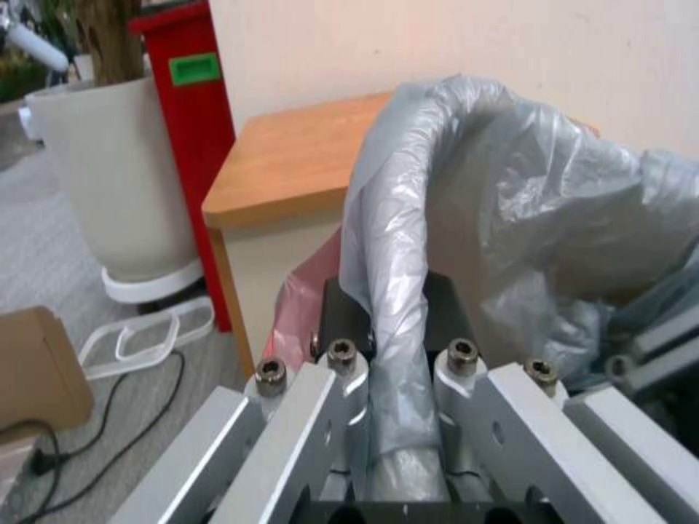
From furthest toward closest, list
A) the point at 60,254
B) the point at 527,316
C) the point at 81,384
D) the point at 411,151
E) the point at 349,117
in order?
1. the point at 60,254
2. the point at 81,384
3. the point at 349,117
4. the point at 527,316
5. the point at 411,151

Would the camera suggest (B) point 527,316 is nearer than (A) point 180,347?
Yes

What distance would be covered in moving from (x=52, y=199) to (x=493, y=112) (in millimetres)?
2451

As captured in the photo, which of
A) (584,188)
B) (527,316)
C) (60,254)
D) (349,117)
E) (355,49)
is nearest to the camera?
(584,188)

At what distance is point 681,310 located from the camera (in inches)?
6.12

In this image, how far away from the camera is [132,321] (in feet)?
3.237

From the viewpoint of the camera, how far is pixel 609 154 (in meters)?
0.134

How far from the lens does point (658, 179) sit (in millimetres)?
136

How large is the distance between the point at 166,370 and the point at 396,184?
0.919 m

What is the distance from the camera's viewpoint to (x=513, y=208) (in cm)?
14.2

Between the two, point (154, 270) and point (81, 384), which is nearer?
point (81, 384)

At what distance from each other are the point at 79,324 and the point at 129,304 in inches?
5.46

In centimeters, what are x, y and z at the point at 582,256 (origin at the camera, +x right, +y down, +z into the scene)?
(10.2, -0.2, 15.5)

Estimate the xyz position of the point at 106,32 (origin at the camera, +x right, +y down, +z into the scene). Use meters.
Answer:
(-0.598, -0.423, 0.866)

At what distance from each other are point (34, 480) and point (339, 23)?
85.8cm

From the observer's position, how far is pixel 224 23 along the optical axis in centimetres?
58.0

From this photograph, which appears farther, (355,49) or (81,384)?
(81,384)

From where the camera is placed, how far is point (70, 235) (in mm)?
1532

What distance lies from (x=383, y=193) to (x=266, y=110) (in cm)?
59.3

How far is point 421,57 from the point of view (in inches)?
25.01

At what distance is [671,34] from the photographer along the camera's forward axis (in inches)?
26.78

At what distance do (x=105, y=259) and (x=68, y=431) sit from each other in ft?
1.101

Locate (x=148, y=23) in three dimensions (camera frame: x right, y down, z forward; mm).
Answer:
(-390, -346, 683)
